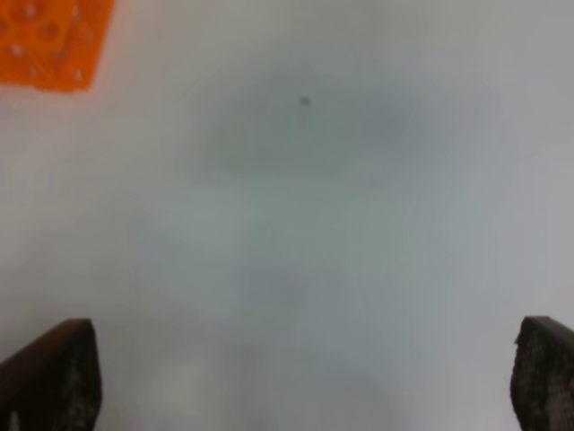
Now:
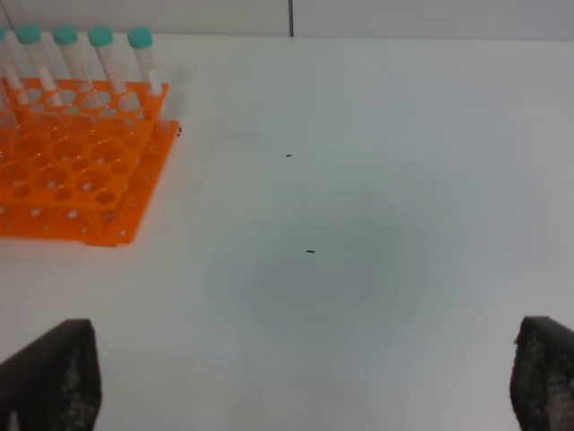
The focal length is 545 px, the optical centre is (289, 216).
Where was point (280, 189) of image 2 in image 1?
[269, 19]
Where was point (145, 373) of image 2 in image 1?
[117, 243]
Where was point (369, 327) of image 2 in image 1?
[369, 195]
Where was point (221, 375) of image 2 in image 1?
[203, 248]
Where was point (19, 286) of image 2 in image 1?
out of view
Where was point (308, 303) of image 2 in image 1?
[301, 167]
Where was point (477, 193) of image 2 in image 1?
[511, 27]
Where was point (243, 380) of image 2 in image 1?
[227, 253]
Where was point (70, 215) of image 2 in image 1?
[15, 51]
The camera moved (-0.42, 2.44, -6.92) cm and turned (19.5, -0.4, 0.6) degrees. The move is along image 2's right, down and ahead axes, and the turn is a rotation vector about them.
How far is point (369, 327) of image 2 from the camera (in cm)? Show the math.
Match in image 1: (369, 195)
Lens distortion: small
With the camera's turn undone = (369, 195) rotated by (-19.5, 0.4, -0.6) degrees = (378, 385)
Shift in y = 385 - 327 = 58 px
Pixels from centre = 385 - 216 = 169 px
Depth = (focal length * move down - pixels from centre * move ahead) / shift = (545 * 2.44 - 169 * (-6.92)) / 58 = (1329.8 - (-1169.48)) / 58 = 2499.28 / 58 = 43.1 cm
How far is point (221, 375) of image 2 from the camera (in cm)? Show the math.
Match in image 1: (203, 248)
Lens distortion: small
With the camera's turn undone = (203, 248) rotated by (-19.5, 0.4, -0.6) degrees = (201, 447)
Shift in y = 447 - 375 = 72 px
Pixels from centre = 447 - 216 = 231 px
Depth = (focal length * move down - pixels from centre * move ahead) / shift = (545 * 2.44 - 231 * (-6.92)) / 72 = (1329.8 - (-1598.52)) / 72 = 2928.32 / 72 = 40.7 cm
